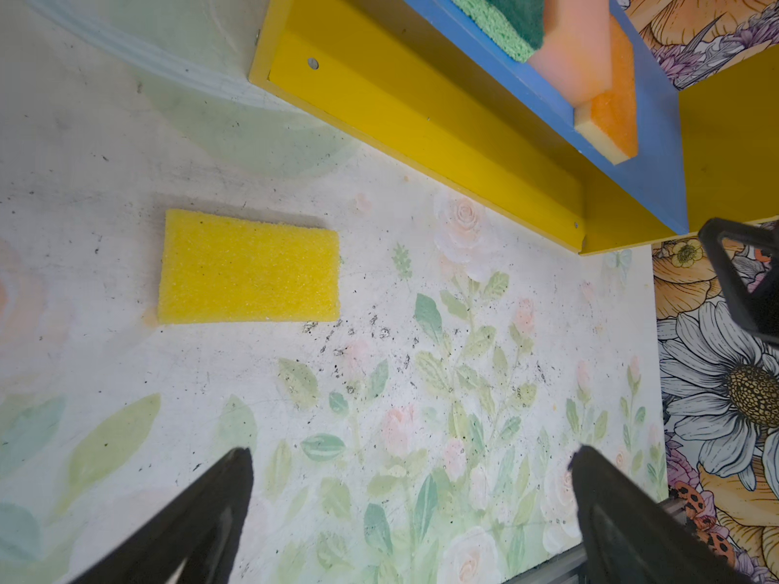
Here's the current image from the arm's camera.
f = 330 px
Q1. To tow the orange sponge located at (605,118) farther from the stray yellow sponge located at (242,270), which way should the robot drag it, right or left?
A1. right

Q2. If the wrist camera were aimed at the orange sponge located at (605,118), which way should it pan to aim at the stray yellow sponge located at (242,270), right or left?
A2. left

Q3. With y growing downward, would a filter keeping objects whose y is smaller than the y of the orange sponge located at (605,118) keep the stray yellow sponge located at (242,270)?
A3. no

